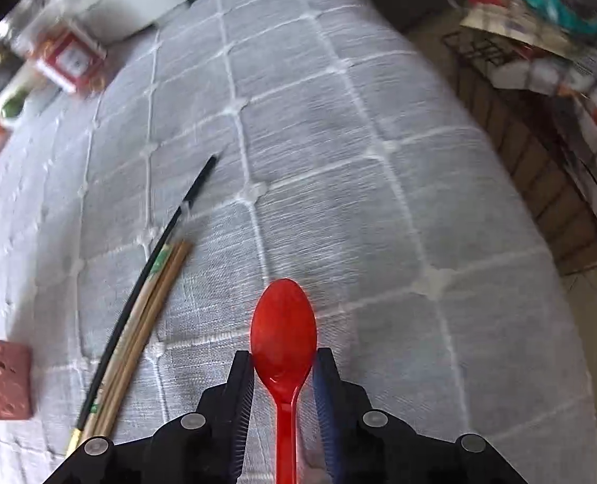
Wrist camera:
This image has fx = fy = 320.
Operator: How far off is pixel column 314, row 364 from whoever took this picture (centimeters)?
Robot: 11.1 cm
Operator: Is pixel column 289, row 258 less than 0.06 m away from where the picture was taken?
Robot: no
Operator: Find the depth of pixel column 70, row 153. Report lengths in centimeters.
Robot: 24.5 cm
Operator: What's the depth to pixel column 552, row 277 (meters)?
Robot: 0.112 m
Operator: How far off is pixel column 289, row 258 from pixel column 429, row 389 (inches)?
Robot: 3.3 in
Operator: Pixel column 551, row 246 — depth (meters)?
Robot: 0.300 m
